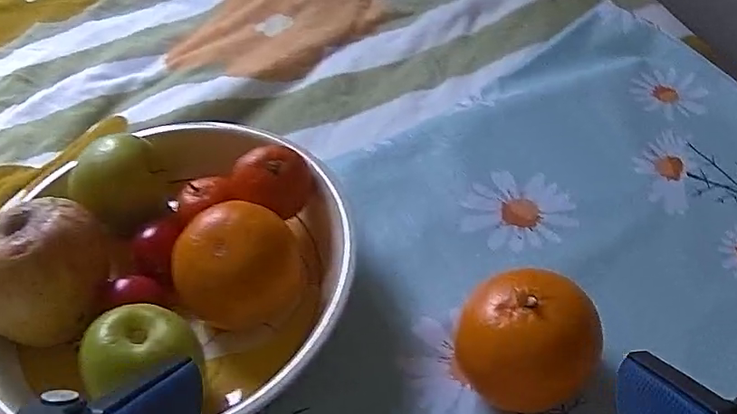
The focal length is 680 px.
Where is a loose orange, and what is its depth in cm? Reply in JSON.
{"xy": [529, 337], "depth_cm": 25.1}
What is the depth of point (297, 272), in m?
0.297
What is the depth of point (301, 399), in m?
0.286
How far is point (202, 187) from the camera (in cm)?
32.8
